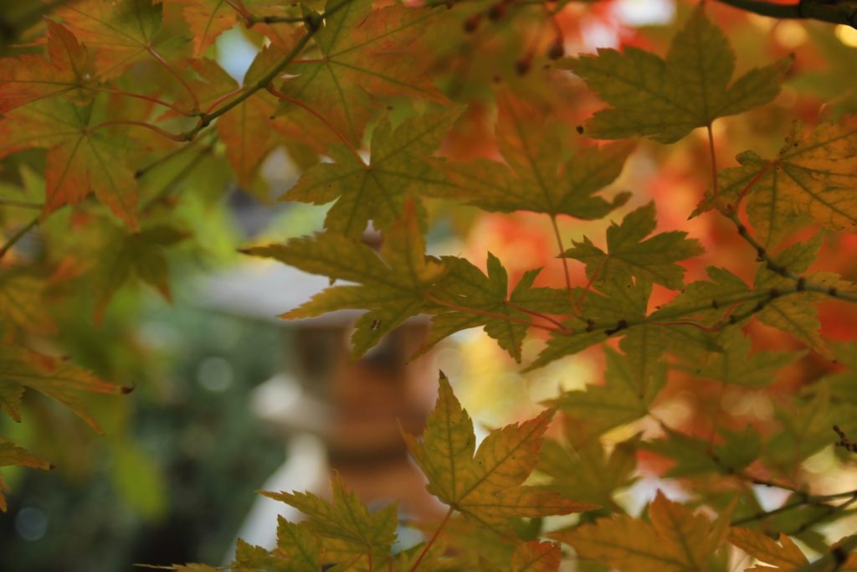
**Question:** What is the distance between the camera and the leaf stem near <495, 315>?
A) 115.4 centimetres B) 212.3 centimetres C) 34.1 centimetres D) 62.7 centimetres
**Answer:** C

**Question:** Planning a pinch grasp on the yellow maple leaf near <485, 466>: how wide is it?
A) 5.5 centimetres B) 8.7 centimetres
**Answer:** A

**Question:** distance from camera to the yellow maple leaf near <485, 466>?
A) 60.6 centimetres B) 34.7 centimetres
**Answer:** B

